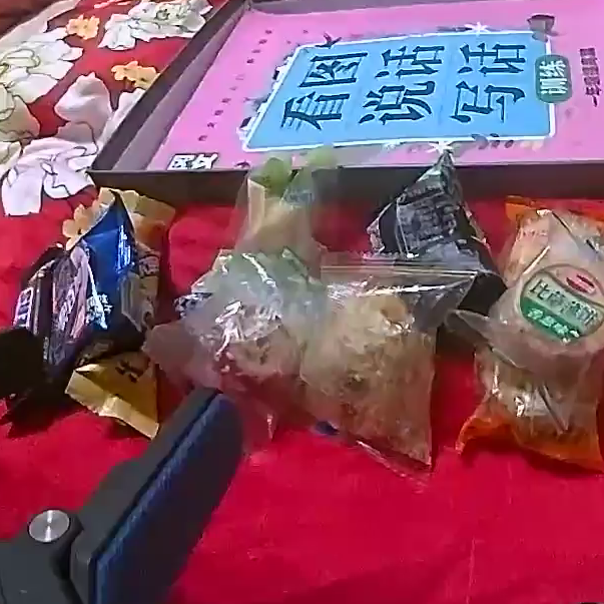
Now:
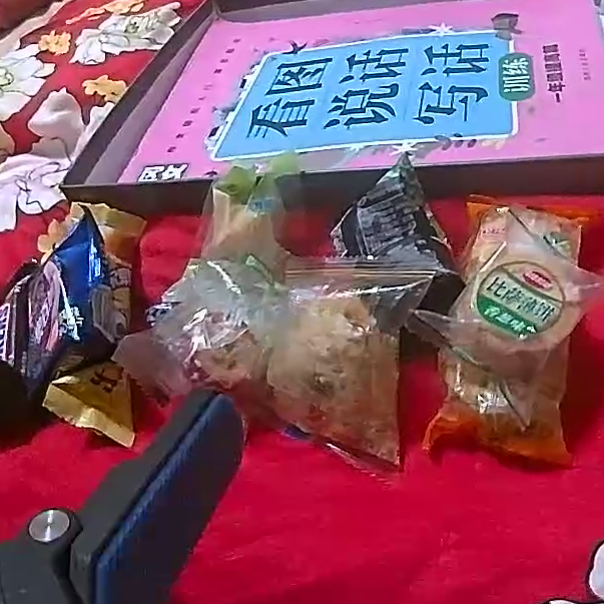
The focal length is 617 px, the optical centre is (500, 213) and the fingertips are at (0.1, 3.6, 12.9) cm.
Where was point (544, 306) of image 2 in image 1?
[587, 311]
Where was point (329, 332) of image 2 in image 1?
[366, 329]
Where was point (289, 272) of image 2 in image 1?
[325, 268]
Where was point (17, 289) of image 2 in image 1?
[41, 274]
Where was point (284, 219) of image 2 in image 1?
[320, 214]
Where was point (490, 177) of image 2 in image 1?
[528, 179]
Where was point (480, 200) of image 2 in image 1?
[518, 202]
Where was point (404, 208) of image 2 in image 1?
[444, 207]
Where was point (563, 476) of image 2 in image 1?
[596, 481]
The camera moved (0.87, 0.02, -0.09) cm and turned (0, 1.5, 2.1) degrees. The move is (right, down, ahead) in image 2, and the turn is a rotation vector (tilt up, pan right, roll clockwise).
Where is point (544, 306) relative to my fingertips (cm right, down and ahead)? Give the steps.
Match in image 1: (587, 311)
Lens distortion: small
With the camera's turn undone = (587, 311) rotated by (0, -1.5, -2.1) degrees = (574, 308)
Parallax in x = 574 - 544 = 30 px
Pixels from centre = 574 - 500 = 74 px
Depth = (focal length · move right - pixels from centre · move ahead) / parallax = (617 · 0.87 - 74 · (-0.09)) / 30 = (536.79 - (-6.66)) / 30 = 543.45 / 30 = 18.1 cm
Right of the camera = (x - centre x) · depth / focal length = (544 - 500) · 18.1 / 617 = 1.3 cm
Down from the camera = (y - centre y) · depth / focal length = (306 - 213) · 18.1 / 617 = 2.7 cm
From the fingertips = (right, down, depth) - fingertips = (1.3, 2.7, 18.1) - (0.1, 3.6, 12.9) = (1.2, -0.9, 5.2) cm
If I closed now, would that point be between the fingertips? no
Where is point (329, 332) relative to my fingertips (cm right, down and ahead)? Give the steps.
Match in image 1: (366, 329)
Lens distortion: too large to triangulate
Depth ≈ 19.3 cm
Right of the camera ≈ -5.6 cm
Down from the camera ≈ 3.9 cm
From the fingertips = (right, down, depth) - fingertips = (-5.6, 3.9, 19.3) - (0.1, 3.6, 12.9) = (-5.7, 0.3, 6.4) cm
If I closed now, would that point be between the fingertips? no
